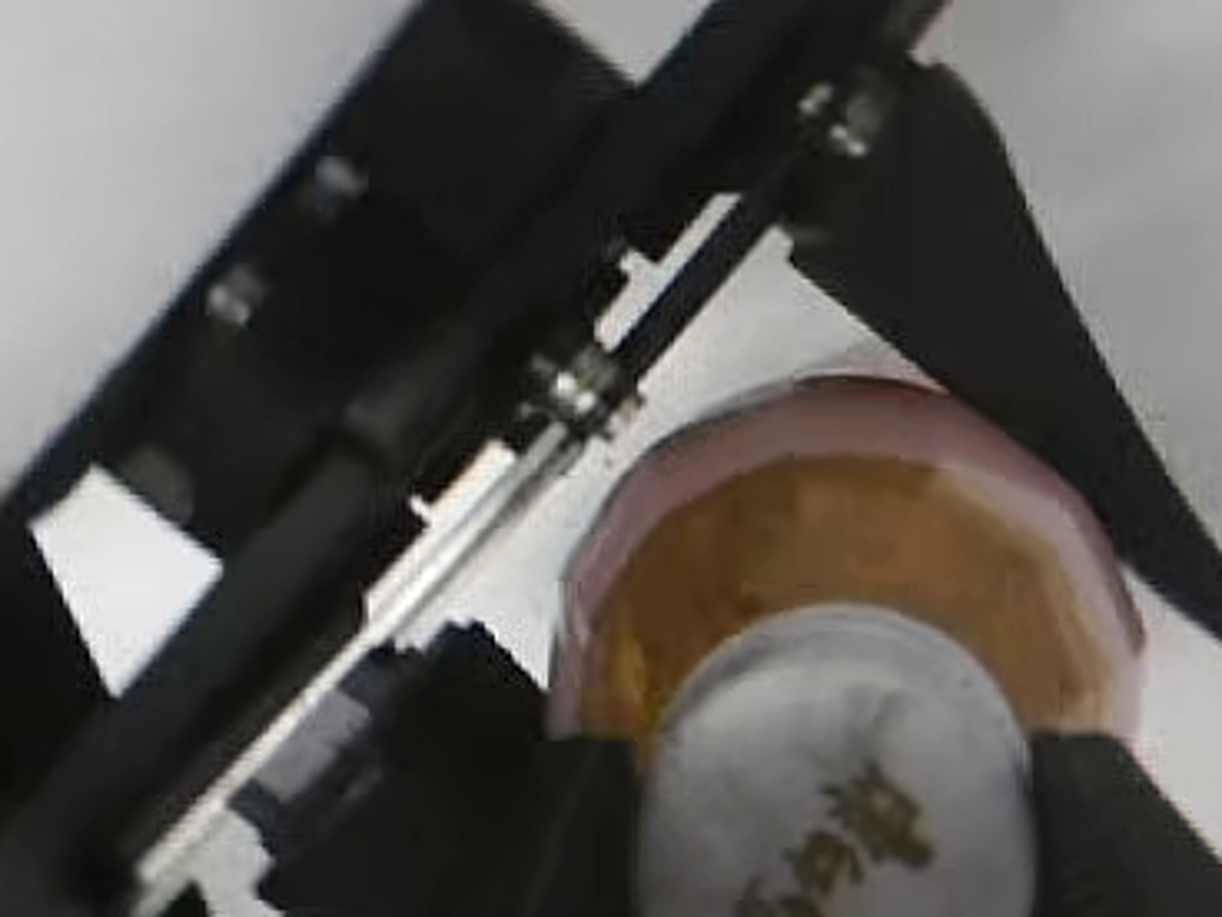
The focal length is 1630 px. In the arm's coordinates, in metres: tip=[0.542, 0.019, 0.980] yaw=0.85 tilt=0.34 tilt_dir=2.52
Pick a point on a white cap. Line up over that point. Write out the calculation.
White cap: pixel (831, 832)
Where the gripper would land: (839, 861)
Error right in the image ≈ 0.000 m
Error up in the image ≈ 0.007 m
Image right, in the arm's axes = (cos(yaw), sin(yaw)) = (cos(0.85), sin(0.85)) = (0.660, 0.751)
Image up, in the arm's axes = (-sin(yaw), cos(yaw)) = (-0.751, 0.660)
Move = error right × image right + error up × image up = 0.000 × (0.660, 0.751) + 0.007 × (-0.751, 0.660) = (-0.005, 0.005) m
Goal = tip + move = (0.542, 0.019) + (-0.005, 0.005) = (0.537, 0.024) m
Length of the move = √((-0.005)² + 0.005²) = 0.007 m
Lined up already (within 0.02 m)? 0.007 < 0.02, so yes
